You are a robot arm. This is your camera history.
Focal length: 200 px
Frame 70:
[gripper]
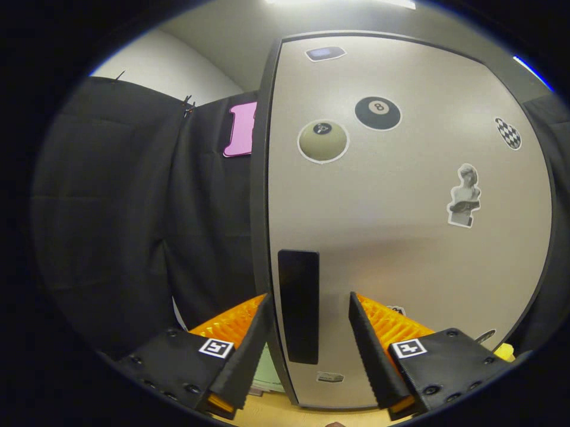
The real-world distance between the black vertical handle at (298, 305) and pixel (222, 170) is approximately 657 millimetres.
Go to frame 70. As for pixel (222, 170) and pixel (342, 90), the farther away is pixel (222, 170).
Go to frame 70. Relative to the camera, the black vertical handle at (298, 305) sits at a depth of 155 millimetres.
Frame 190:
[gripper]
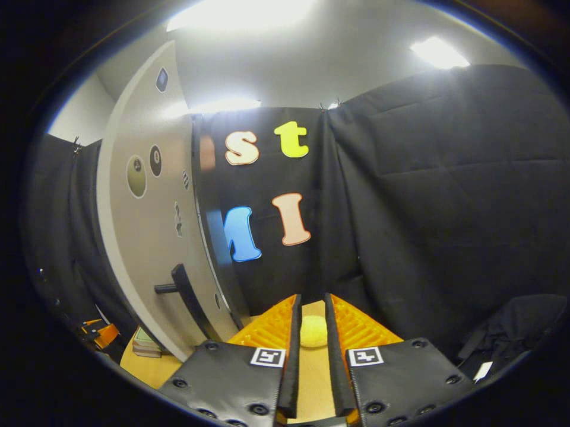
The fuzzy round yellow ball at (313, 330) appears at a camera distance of 235 millimetres.
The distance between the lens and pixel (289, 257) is 393 millimetres.
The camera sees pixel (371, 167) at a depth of 355 millimetres.
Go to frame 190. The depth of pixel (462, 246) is 207 millimetres.
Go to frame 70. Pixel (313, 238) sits 154 millimetres from the camera.
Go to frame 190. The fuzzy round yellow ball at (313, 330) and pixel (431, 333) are 289 millimetres apart.
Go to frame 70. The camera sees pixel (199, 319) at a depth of 818 millimetres.
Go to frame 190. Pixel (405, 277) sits 306 millimetres from the camera.
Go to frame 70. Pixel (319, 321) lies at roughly 150 millimetres from the camera.
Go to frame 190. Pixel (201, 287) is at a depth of 117 millimetres.
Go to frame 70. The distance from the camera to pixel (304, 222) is 157 millimetres.
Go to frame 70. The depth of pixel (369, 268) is 138 millimetres.
